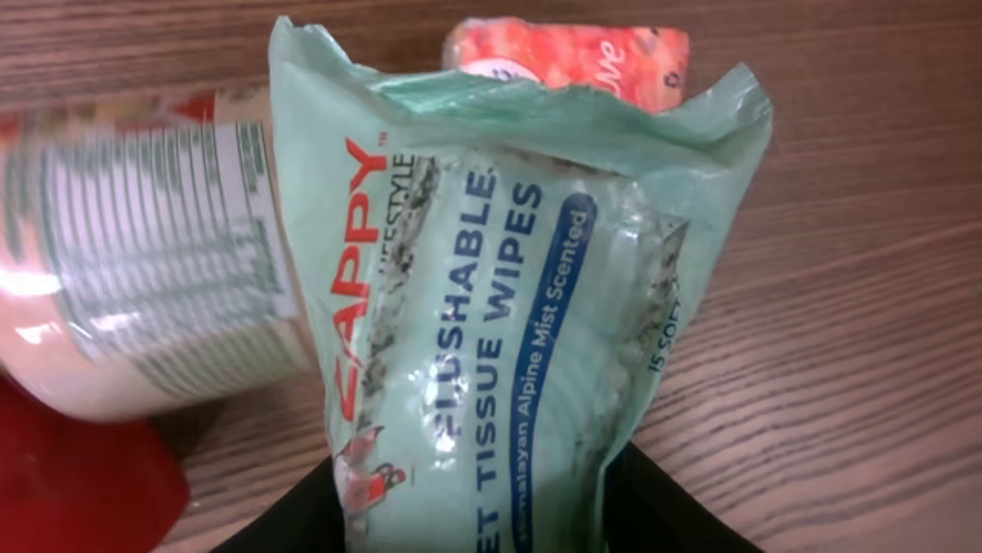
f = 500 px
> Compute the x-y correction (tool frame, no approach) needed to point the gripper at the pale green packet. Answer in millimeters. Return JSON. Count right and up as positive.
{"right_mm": 2, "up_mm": 53}
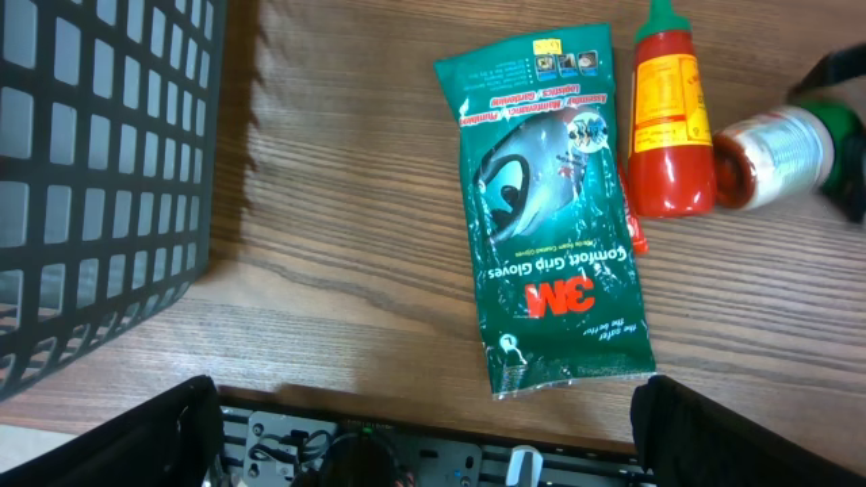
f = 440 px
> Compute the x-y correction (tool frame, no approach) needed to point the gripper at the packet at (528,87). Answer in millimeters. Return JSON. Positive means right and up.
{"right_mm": 73, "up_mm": 32}
